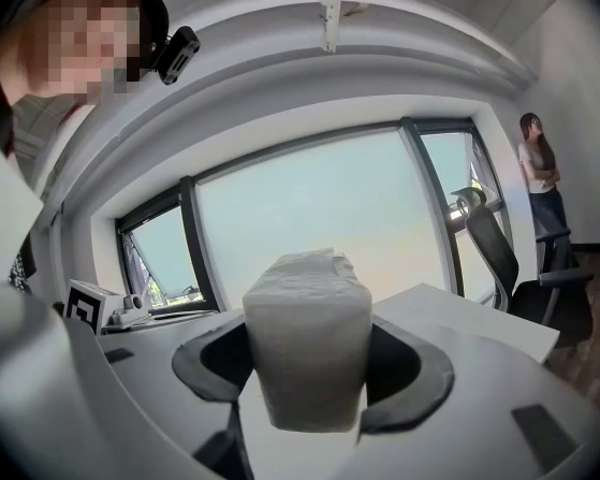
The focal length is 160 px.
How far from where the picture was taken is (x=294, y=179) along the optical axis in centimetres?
105.7

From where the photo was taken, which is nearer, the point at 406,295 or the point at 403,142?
the point at 406,295

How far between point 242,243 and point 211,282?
332 mm

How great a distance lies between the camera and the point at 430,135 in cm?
101.8

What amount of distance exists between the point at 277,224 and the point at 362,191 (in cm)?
61.9

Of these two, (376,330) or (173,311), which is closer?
(376,330)

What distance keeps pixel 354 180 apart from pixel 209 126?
95.0 cm

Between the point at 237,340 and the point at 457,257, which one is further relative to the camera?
the point at 457,257

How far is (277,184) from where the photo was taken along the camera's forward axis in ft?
3.49

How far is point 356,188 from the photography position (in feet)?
3.38

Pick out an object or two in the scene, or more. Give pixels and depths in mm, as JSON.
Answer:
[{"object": "packet", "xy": [306, 338], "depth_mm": 75}]

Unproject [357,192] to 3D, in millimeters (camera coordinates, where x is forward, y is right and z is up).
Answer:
(1029, 392, 321)

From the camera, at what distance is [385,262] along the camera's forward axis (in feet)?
3.34

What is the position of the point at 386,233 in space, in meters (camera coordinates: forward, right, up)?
(1.015, 0.592, 0.041)

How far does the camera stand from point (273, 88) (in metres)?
0.68

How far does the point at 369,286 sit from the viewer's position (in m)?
1.02

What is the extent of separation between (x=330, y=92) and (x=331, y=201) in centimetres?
64.9

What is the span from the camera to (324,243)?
1.04 m
